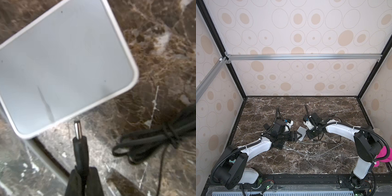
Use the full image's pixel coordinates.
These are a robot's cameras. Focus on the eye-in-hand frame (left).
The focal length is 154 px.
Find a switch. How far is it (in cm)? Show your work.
Position in the image: (62, 60)
Edges: (36, 18), (84, 112)
Size in pixels = sqrt((84 - 36)^2 + (112 - 18)^2) = 106 px
Real size: about 7.2 cm
Distance = focal length * real size / size in pixels = 154 * 7.2 / 106 = 10.5 cm
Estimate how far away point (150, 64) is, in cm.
11.6
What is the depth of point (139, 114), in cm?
12.2
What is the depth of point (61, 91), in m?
0.114
